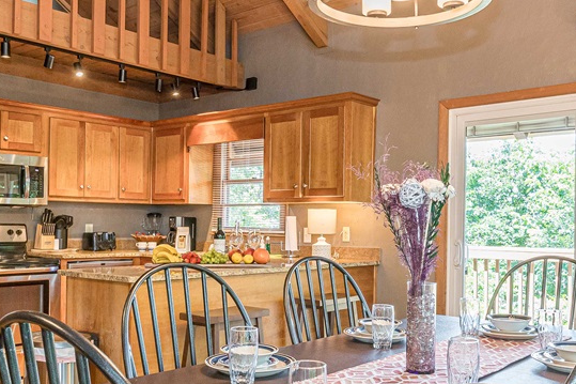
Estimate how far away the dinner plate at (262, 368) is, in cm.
179.0
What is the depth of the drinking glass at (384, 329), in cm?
211.9
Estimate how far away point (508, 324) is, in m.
2.408
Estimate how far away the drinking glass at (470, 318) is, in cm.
225.8
